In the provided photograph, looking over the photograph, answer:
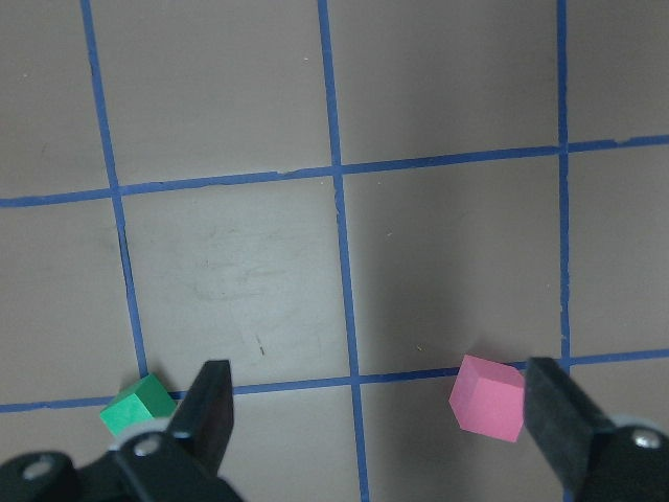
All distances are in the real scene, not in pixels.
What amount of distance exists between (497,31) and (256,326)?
1.311ft

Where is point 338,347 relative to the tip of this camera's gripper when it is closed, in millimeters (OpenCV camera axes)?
(-17, 73, 392)

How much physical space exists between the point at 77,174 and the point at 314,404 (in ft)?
1.183

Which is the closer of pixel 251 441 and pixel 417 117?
pixel 417 117

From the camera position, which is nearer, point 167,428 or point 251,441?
point 167,428

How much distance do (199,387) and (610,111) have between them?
524 millimetres

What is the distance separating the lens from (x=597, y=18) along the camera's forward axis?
1.603ft

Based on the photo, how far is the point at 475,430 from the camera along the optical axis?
1.632ft

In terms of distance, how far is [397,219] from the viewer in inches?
20.68

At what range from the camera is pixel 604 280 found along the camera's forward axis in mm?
538

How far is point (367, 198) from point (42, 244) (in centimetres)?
35.6

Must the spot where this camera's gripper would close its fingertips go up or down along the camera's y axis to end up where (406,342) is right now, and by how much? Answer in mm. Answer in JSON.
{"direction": "down", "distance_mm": 66}

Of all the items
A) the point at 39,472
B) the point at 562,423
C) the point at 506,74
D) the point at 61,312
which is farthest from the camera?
the point at 61,312

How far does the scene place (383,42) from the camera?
493 millimetres

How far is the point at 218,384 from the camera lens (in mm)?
131

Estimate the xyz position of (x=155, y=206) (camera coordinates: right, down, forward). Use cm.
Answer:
(-20.1, -4.6, 52.3)

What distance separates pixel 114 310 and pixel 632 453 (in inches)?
21.53

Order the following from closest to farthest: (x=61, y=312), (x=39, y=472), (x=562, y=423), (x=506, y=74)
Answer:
(x=39, y=472), (x=562, y=423), (x=506, y=74), (x=61, y=312)

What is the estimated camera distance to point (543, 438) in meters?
0.131

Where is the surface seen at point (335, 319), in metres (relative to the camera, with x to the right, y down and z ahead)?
(-0.009, 0.078, 0.546)

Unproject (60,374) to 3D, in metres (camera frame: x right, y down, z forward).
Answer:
(-0.323, 0.144, 0.557)

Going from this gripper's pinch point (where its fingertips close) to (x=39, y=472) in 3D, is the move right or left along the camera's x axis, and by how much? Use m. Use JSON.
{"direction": "left", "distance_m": 0.068}

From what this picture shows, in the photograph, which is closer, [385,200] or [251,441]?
[385,200]

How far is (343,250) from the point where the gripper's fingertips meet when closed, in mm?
374

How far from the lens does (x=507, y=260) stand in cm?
53.3

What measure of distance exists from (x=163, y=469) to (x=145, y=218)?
474mm

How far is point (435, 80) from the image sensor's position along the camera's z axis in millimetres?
499
